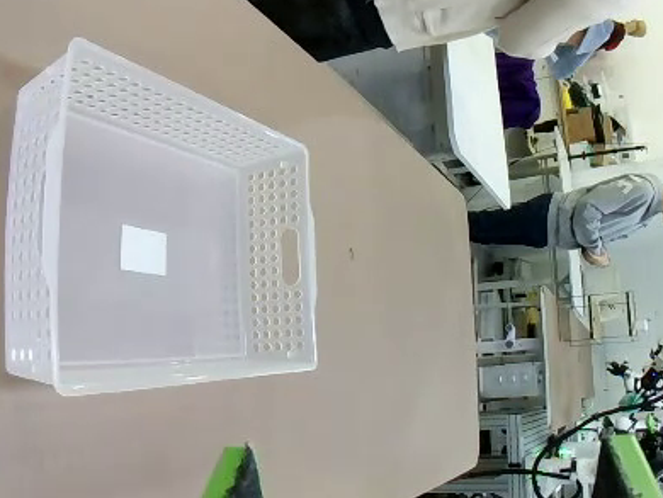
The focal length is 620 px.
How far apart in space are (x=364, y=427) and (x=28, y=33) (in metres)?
0.62

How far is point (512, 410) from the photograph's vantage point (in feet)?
9.98

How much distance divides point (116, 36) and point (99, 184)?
0.423ft

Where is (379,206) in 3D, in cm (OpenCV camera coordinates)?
(7.2, -6.4, 91.5)

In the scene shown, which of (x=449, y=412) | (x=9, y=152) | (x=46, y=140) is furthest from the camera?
(x=449, y=412)

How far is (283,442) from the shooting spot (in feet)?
2.05

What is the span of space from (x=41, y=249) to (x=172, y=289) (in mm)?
194

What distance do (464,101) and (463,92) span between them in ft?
0.08

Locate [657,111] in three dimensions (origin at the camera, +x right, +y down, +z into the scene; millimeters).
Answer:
(2147, -943, 3634)

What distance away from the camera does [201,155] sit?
56.3 centimetres

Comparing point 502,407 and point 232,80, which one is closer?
point 232,80

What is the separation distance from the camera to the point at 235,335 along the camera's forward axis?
1.904 ft

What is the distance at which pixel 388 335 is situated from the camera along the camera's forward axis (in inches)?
34.98

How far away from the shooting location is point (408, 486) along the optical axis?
2.925 ft

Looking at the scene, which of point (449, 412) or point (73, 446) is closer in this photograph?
point (73, 446)

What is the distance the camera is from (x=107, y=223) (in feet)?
1.50

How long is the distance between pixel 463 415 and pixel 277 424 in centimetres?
63.3

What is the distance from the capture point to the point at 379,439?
2.693 ft

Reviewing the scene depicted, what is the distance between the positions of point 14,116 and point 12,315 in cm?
13.7

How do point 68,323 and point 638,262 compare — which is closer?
point 68,323

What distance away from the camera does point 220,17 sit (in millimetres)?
605

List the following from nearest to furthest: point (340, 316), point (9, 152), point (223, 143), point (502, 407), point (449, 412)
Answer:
point (9, 152)
point (223, 143)
point (340, 316)
point (449, 412)
point (502, 407)

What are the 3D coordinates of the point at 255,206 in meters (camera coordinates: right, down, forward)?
(-0.074, -0.041, 0.599)
